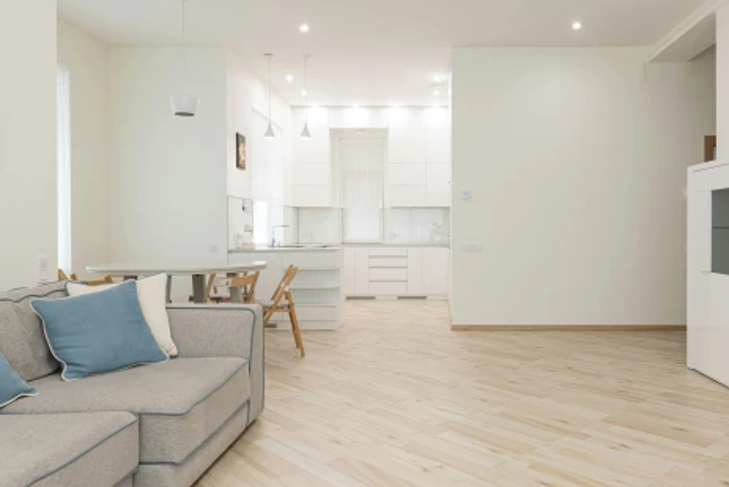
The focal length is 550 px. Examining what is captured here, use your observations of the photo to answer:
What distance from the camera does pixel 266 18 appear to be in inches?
202

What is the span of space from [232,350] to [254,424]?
0.54 m

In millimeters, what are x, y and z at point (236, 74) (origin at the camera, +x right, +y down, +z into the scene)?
(-1459, -1923, 6254)

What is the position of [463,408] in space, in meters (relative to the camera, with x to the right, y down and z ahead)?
(0.61, 1.02, 3.41)

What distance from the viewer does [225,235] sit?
19.5ft

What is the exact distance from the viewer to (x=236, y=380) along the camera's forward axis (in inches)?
106

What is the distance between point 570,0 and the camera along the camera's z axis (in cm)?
485

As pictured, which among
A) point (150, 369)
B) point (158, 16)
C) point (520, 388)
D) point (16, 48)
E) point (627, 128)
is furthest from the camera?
point (627, 128)

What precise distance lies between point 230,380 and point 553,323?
443cm

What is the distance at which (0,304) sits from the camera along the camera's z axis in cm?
235

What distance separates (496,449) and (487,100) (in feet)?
14.0

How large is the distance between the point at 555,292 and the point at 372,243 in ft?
12.6

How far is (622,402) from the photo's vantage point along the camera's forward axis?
3.54 metres

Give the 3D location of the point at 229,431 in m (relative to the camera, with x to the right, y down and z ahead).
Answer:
(-0.65, 0.89, 2.64)

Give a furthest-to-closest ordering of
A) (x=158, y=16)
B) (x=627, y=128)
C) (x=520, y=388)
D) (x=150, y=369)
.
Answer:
(x=627, y=128), (x=158, y=16), (x=520, y=388), (x=150, y=369)

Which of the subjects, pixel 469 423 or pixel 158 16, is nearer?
pixel 469 423

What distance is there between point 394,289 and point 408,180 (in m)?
1.76

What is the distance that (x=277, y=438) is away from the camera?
290 centimetres

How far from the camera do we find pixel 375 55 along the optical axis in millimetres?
6355

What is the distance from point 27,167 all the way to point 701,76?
6403 mm

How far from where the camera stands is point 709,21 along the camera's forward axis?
485 centimetres

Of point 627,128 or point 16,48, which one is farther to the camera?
point 627,128

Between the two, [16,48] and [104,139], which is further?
[104,139]
